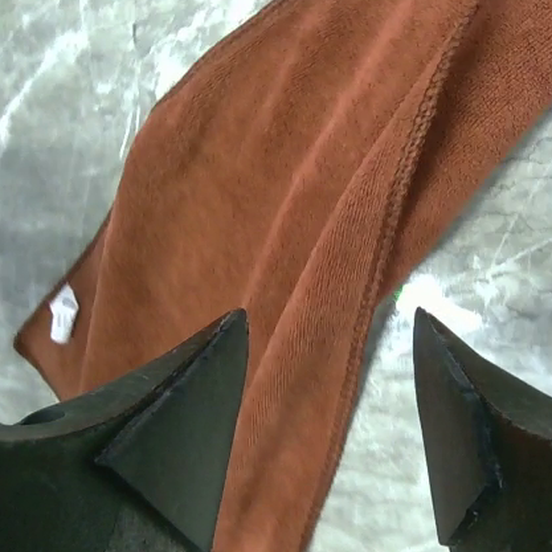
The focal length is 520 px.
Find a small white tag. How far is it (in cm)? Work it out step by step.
Position in the image: (64, 306)
Edge pixels: (63, 286), (65, 343)
Size in pixels = √((65 - 63)² + (343 - 286)²) = 57 px
Real size ≈ 3.4 cm
Depth = focal length × real size / size in pixels = 520 × 3.4 / 57 = 31.0 cm
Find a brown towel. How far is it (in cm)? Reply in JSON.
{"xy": [305, 164], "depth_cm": 22.0}
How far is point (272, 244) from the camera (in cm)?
23.3
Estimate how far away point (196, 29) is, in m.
0.236
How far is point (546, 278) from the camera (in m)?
0.188
